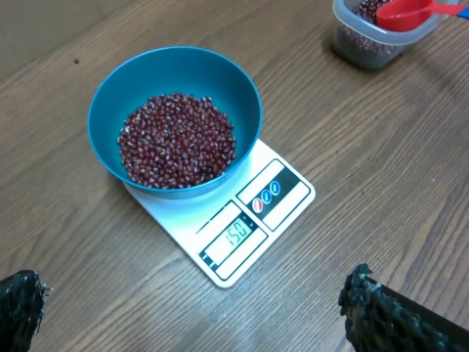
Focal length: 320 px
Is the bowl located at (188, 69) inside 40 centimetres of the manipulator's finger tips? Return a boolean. true
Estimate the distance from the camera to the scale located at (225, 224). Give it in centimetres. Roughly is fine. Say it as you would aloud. thirty-four centimetres
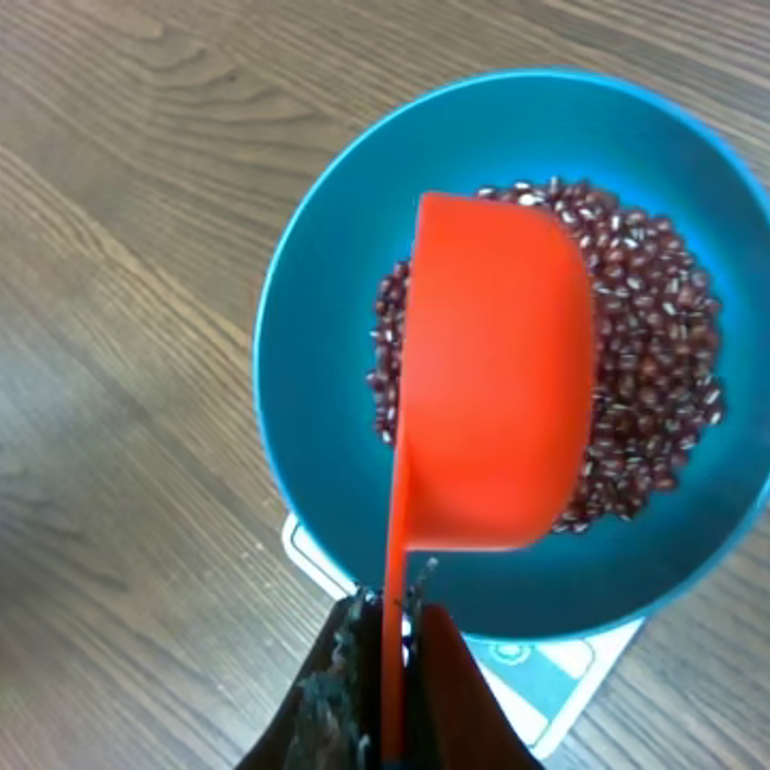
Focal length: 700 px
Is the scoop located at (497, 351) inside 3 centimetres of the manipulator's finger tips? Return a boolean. false
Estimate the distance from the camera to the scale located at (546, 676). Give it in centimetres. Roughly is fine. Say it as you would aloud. twenty-seven centimetres
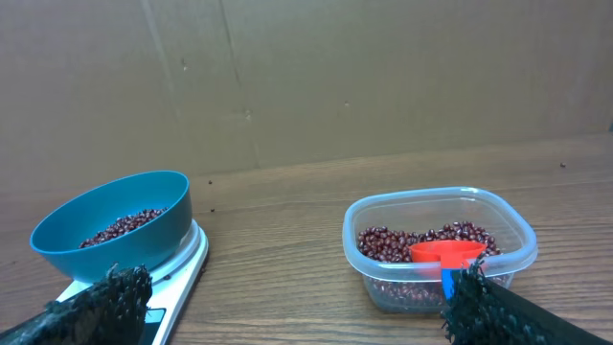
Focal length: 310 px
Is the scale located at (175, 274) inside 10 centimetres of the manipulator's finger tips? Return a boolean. false
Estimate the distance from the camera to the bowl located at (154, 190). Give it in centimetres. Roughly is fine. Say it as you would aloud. forty-four centimetres
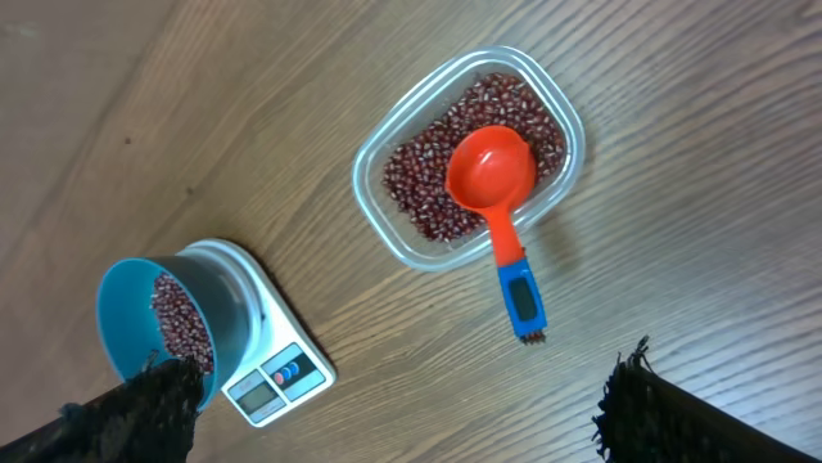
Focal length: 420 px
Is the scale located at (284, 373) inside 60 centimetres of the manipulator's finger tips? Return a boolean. true
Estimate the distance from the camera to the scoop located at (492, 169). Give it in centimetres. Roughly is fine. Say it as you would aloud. thirty-one centimetres
